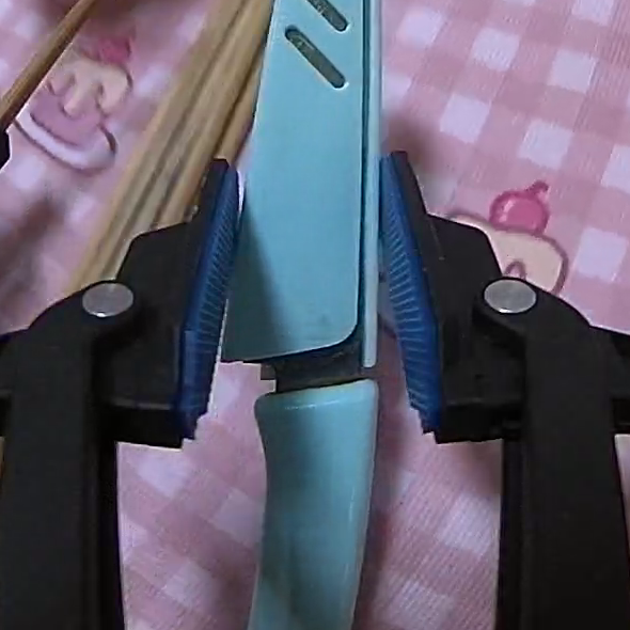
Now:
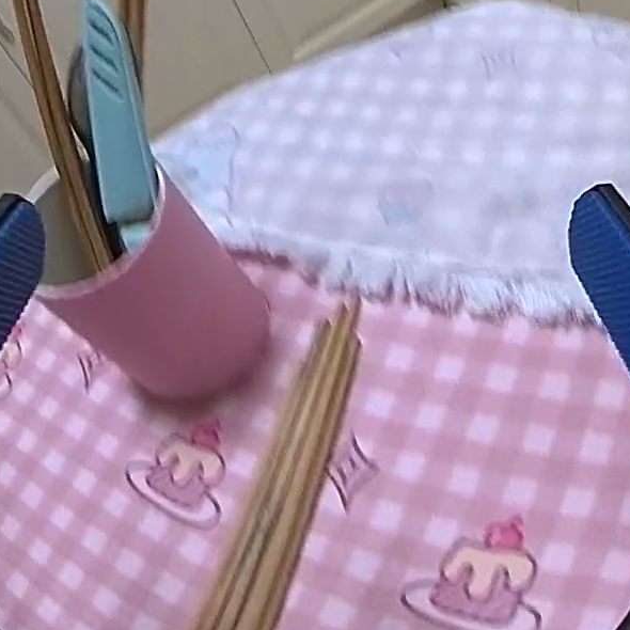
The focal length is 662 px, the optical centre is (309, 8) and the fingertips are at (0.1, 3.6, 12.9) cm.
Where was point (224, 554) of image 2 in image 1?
[111, 209]
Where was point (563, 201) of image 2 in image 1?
out of view
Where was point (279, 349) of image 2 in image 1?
out of view
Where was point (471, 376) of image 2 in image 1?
out of view
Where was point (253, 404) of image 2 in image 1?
[182, 8]
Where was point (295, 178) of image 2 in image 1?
out of view
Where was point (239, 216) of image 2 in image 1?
out of view
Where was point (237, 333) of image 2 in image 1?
out of view
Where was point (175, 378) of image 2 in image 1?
out of view
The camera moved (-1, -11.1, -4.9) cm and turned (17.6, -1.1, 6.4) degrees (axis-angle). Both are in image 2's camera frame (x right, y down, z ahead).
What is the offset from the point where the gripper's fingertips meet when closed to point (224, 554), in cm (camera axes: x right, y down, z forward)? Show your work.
In image 1: (111, 209)
Lens distortion: too large to triangulate
Estimated depth ~ 20.4 cm
Right of the camera ~ -3.6 cm
Down from the camera ~ 22.9 cm
Offset = (right, down, depth) - fingertips = (-3.6, 22.9, 20.4) - (0.1, 3.6, 12.9) = (-3.7, 19.3, 7.5) cm
Between the fingers? no
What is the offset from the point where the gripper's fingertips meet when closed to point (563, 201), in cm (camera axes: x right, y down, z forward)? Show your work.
In image 1: out of view, so can't triangulate
Estimated depth ~ 29.6 cm
Right of the camera ~ 12.4 cm
Down from the camera ~ 9.4 cm
Offset = (right, down, depth) - fingertips = (12.4, 9.4, 29.6) - (0.1, 3.6, 12.9) = (12.3, 5.8, 16.7) cm
Between the fingers? no
